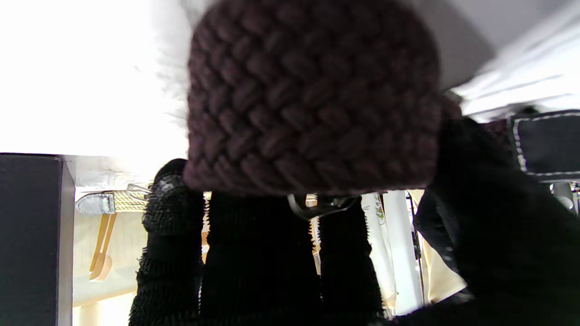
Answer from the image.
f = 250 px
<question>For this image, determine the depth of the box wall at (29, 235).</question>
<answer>0.116 meters</answer>
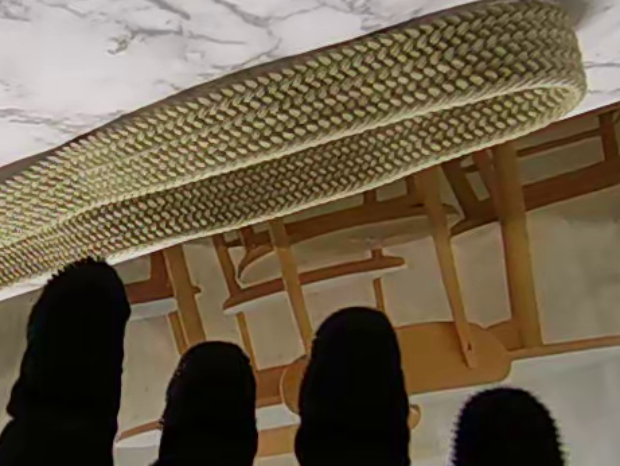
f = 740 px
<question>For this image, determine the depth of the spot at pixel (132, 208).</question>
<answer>0.361 meters</answer>
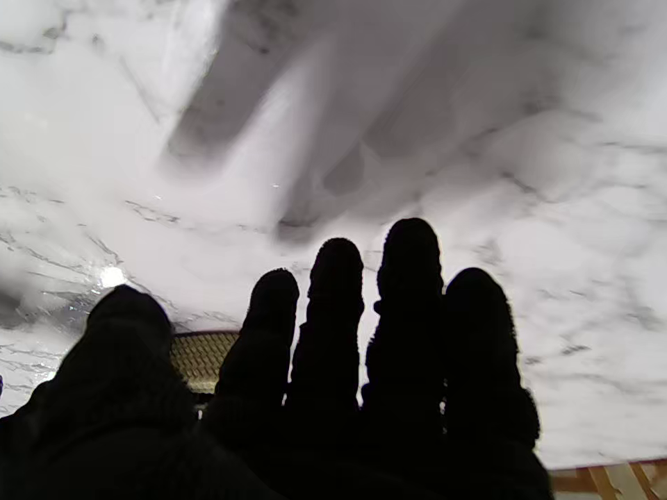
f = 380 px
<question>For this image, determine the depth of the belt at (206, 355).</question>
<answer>0.239 meters</answer>
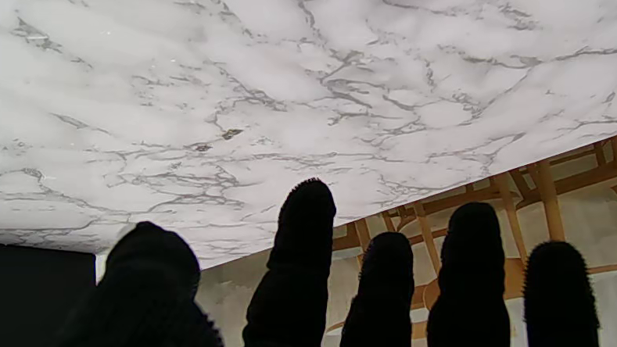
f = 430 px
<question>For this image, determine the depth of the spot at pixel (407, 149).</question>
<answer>0.334 meters</answer>
